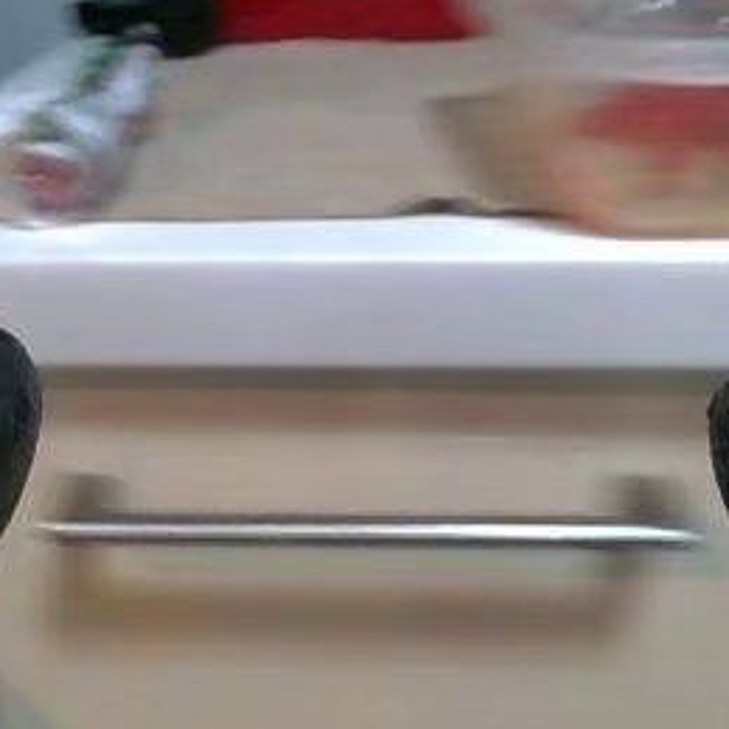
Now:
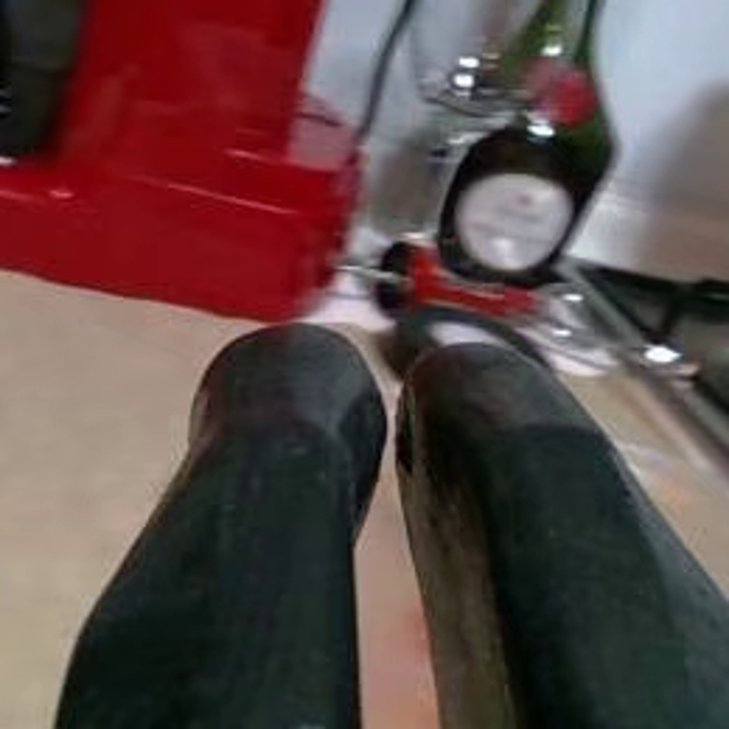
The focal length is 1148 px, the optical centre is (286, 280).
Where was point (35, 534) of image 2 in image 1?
[393, 104]
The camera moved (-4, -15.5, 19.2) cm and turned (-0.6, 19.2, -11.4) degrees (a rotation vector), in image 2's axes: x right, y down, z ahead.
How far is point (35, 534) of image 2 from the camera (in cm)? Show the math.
Match in image 1: (393, 104)
Lens distortion: small
With the camera's turn undone = (393, 104) rotated by (0.6, -19.2, 11.4) degrees = (40, 74)
Shift in y = 74 - 534 = -460 px
Pixels from centre = 74 - 280 = -206 px
Depth = (focal length · move down - pixels from centre · move ahead) / shift = (1148 · (-15.5) - (-206) · 19.2) / (-460) = (-17794 - (-3955.2)) / (-460) = -13838.8 / (-460) = 30.1 cm
